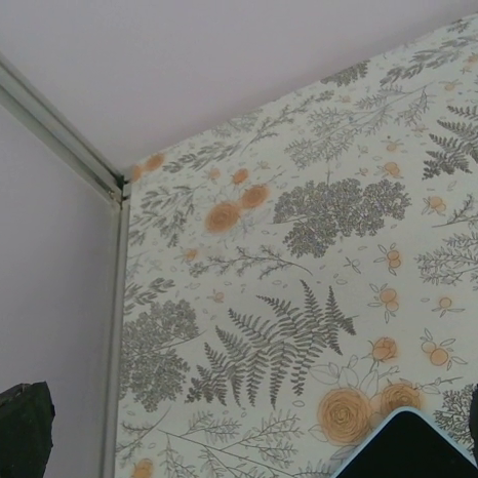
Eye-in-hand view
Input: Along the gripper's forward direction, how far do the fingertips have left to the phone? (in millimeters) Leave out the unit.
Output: 126
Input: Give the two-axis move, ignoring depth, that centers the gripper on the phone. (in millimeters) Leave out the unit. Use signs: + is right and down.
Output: +96, +170
